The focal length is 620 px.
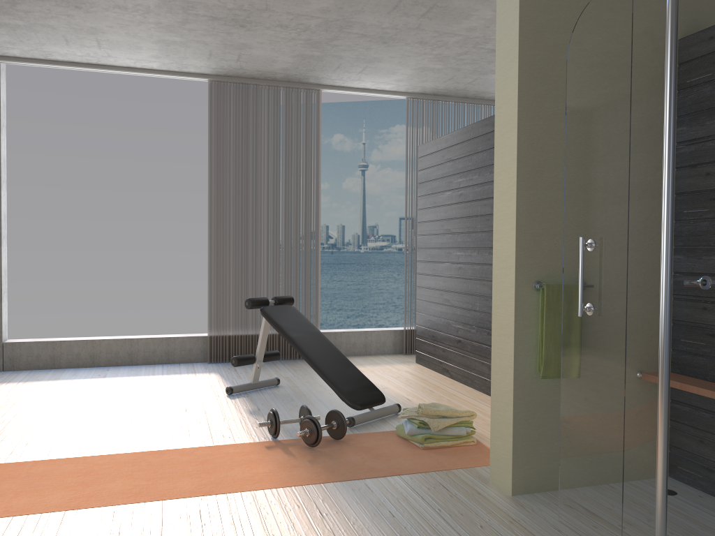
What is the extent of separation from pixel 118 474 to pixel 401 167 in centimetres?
3335

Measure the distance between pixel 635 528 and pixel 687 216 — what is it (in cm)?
107

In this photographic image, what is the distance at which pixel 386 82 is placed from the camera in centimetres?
610

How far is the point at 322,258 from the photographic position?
3663 cm

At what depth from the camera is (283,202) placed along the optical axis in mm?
6168

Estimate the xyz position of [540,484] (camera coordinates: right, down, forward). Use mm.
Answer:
(843, 994, 2849)

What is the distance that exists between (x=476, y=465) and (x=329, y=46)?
3471mm

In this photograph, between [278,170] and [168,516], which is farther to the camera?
[278,170]

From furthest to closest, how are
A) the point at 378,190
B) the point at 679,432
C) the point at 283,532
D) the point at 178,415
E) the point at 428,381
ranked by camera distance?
the point at 378,190 → the point at 428,381 → the point at 178,415 → the point at 283,532 → the point at 679,432

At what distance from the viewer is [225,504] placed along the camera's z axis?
269cm

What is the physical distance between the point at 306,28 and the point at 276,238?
2.17 meters

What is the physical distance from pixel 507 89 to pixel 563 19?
1.32ft

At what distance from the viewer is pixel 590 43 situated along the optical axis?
2.33 m

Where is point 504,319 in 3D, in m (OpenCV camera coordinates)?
(0.68, 0.24, 2.86)

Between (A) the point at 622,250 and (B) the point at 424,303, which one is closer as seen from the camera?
(A) the point at 622,250

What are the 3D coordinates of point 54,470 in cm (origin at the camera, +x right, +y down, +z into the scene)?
(-150, 101, 307)

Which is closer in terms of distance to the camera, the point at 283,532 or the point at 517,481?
the point at 283,532

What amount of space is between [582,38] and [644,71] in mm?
392

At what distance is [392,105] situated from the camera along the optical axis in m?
35.5

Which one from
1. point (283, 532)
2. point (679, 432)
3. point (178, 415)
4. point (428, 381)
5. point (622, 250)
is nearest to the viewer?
point (679, 432)

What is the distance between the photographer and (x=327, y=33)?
473 centimetres

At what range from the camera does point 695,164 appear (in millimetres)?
1998

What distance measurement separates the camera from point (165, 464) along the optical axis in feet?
10.4
